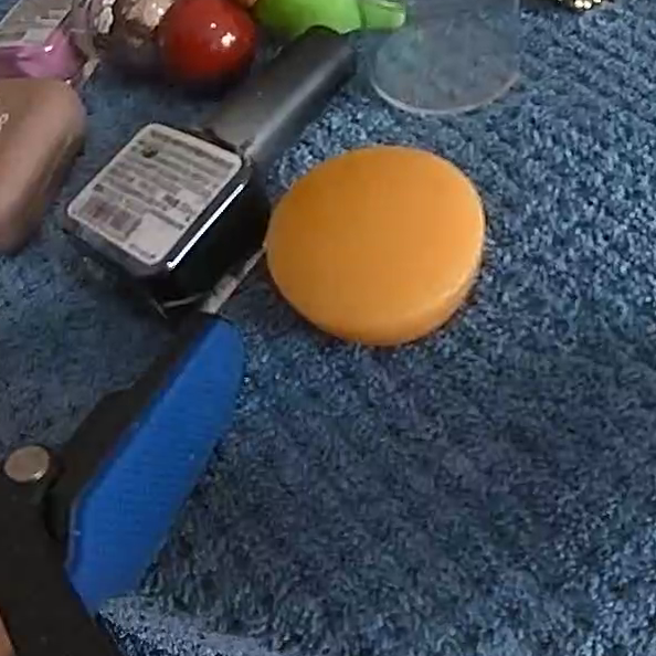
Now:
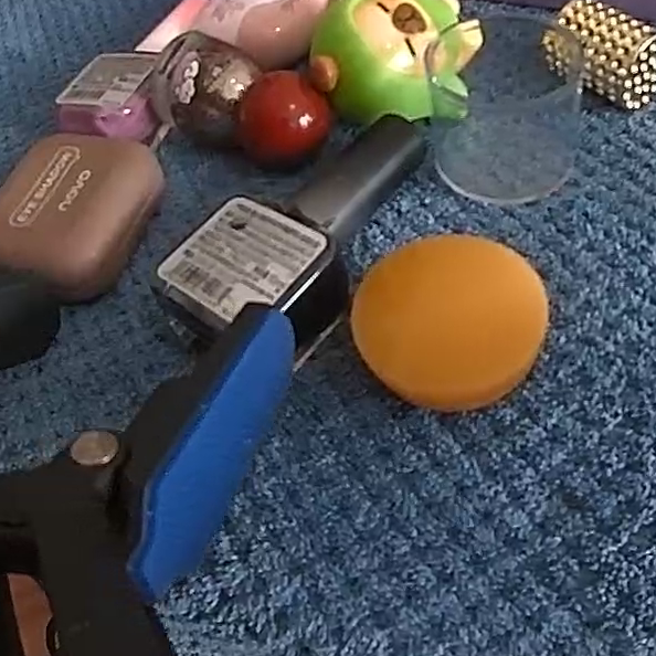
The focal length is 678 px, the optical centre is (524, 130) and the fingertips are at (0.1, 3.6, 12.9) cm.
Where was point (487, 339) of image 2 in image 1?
[422, 263]
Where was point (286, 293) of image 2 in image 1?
[197, 221]
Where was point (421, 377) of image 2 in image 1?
[349, 308]
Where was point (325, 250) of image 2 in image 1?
[239, 172]
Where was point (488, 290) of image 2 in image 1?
[422, 208]
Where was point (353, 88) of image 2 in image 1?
[275, 1]
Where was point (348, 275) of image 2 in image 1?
[270, 200]
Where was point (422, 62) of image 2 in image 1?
out of view
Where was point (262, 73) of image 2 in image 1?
out of view
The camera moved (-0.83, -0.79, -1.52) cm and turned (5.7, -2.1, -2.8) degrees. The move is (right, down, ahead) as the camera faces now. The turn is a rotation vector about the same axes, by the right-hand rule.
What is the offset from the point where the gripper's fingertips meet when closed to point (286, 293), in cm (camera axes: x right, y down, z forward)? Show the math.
In image 1: (197, 221)
Lens distortion: too large to triangulate
Estimated depth ≈ 12.6 cm
Right of the camera ≈ -4.7 cm
Down from the camera ≈ 3.2 cm
From the fingertips = (right, down, depth) - fingertips = (-4.7, 3.2, 12.6) - (0.1, 3.6, 12.9) = (-4.8, -0.4, -0.3) cm
Would the fingertips close on that exact spot? maybe
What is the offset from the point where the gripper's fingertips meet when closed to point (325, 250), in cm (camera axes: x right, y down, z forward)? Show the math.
In image 1: (239, 172)
Lens distortion: too large to triangulate
Estimated depth ≈ 13.5 cm
Right of the camera ≈ -4.1 cm
Down from the camera ≈ 2.5 cm
From the fingertips = (right, down, depth) - fingertips = (-4.1, 2.5, 13.5) - (0.1, 3.6, 12.9) = (-4.2, -1.1, 0.6) cm
Would the fingertips close on that exact spot? maybe
